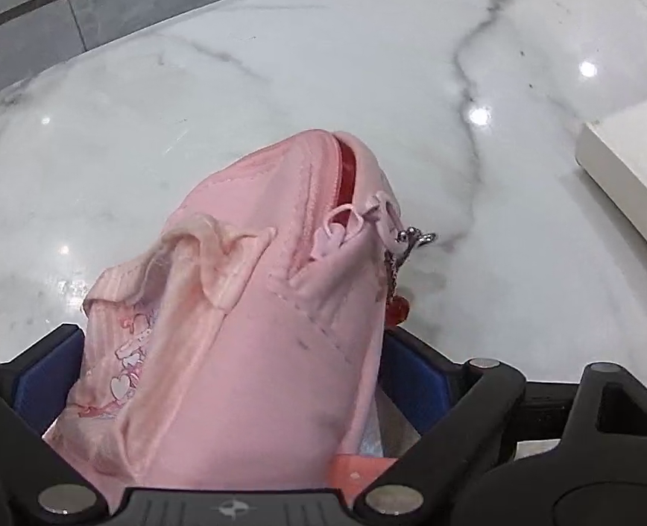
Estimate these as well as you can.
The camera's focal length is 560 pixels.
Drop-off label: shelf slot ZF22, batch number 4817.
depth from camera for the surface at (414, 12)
roughly 9.3 inches
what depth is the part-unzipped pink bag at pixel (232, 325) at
roughly 4.0 inches
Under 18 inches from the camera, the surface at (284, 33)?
yep
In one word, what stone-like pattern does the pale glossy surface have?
Marbled
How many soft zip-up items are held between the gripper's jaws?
Just one.
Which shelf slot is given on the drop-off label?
The shelf slot is ZF22.
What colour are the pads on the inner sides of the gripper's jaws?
The pads are dark blue.
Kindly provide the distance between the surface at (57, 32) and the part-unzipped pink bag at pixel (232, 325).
roughly 39.8 inches
